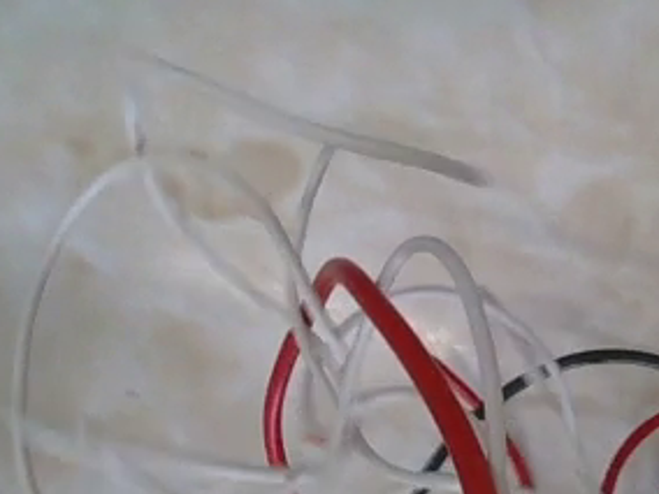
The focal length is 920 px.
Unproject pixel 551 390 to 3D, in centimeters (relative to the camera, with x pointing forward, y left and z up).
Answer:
(24.7, -6.1, -4.0)

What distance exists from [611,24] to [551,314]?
0.084 meters

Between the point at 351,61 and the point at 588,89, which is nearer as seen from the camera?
the point at 588,89

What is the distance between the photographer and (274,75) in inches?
11.06

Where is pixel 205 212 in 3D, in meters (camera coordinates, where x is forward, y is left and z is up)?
(0.283, 0.036, 0.010)

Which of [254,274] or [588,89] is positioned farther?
[254,274]

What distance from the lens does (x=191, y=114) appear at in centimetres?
28.7

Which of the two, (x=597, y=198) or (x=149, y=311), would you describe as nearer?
(x=597, y=198)

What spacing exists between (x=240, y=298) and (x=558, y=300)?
93 millimetres

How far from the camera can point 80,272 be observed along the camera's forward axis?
0.959 ft

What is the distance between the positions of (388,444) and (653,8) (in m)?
0.145

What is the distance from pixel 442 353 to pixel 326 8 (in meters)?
0.108

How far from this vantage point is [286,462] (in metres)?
0.265

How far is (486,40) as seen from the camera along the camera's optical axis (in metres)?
0.263

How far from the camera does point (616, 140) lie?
249 millimetres

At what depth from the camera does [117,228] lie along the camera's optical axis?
0.952 ft

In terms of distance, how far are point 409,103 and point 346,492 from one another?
11.4cm

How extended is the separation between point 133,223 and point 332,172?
0.063m

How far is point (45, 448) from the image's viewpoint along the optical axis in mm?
289

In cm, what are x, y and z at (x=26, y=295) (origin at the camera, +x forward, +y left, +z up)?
(29.7, 9.0, -1.5)

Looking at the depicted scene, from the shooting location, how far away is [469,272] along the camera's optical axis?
25.6 cm
